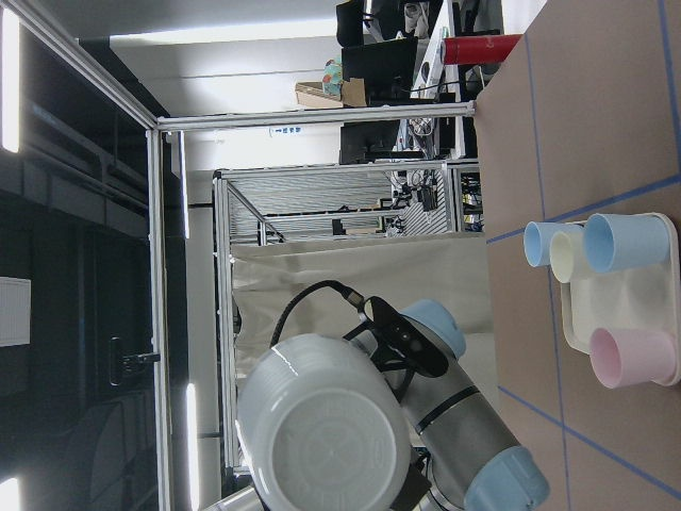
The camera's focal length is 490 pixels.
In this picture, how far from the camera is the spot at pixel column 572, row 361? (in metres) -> It's 0.895 metres away.
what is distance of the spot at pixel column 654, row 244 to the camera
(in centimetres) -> Somewhere near 59.0 centimetres.
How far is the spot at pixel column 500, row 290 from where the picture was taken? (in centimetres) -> Approximately 128.1 centimetres.
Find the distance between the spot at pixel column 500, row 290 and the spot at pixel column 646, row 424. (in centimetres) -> I'd say 61.5 centimetres.
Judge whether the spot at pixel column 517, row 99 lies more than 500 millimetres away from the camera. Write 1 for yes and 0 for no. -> 1
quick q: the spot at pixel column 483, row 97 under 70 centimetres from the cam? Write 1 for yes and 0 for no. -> 0
